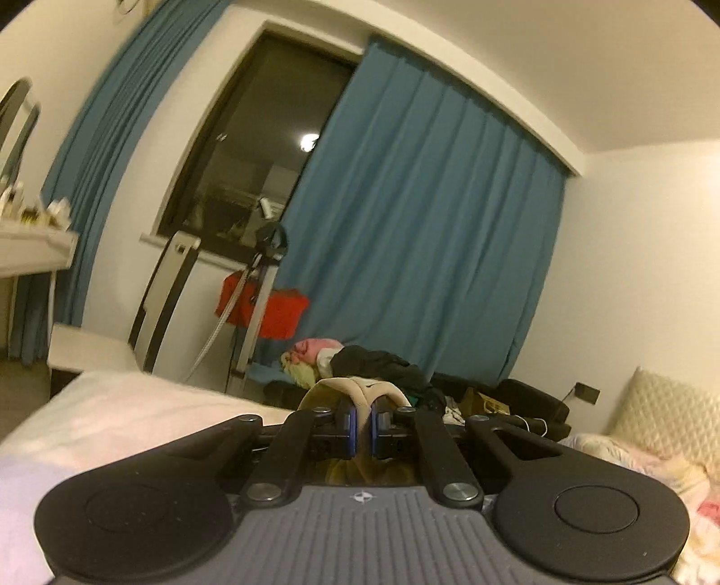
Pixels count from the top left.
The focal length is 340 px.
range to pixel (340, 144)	1.56 m
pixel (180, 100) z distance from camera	1.33 m
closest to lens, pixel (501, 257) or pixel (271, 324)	Pixel (271, 324)
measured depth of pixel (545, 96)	1.62 m
